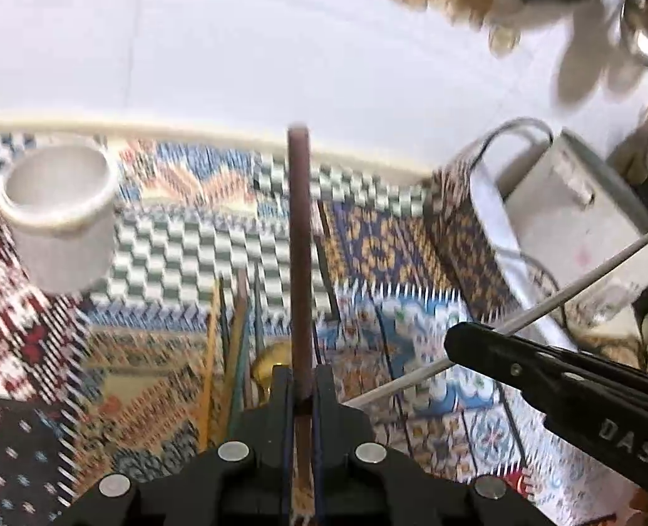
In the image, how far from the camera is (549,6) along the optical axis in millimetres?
325

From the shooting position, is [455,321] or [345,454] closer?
[345,454]

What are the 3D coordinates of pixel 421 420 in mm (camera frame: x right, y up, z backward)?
(85, -135, -306)

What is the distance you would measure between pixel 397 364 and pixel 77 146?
32.1 centimetres

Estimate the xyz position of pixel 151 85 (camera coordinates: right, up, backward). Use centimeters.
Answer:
(-17.0, 18.1, -33.0)

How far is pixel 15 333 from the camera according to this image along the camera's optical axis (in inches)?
8.45

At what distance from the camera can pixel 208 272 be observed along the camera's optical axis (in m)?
0.32

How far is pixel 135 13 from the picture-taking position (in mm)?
265

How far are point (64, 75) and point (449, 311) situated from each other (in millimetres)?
479

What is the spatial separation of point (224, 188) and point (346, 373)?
224mm

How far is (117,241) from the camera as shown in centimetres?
30.1

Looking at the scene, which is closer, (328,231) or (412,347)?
(412,347)

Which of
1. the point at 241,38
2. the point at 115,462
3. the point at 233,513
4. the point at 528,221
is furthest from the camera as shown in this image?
the point at 528,221

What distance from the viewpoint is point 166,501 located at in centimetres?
5.9

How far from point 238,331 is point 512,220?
1.312 ft

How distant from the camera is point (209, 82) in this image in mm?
348

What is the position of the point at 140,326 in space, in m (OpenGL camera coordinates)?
(-0.138, -0.047, -0.264)

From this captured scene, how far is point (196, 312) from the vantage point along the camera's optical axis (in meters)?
0.29

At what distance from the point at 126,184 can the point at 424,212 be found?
0.36 meters

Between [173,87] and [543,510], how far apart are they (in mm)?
571

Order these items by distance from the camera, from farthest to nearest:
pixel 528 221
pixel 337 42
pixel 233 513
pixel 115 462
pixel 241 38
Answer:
pixel 528 221, pixel 337 42, pixel 241 38, pixel 115 462, pixel 233 513

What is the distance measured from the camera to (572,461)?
0.33 metres

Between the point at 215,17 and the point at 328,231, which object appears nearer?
the point at 215,17
